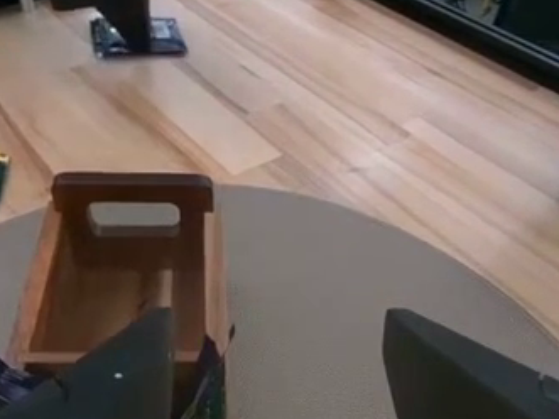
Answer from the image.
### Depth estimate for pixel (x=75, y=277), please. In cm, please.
Around 24.8 centimeters.

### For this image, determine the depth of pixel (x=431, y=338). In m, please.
That's 0.091 meters.

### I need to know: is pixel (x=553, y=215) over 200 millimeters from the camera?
Yes

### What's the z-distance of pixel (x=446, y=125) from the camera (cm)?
Its depth is about 42.1 centimeters.

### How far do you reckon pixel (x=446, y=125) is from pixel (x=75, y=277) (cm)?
About 29.4 centimeters apart.

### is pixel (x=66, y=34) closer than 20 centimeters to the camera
No

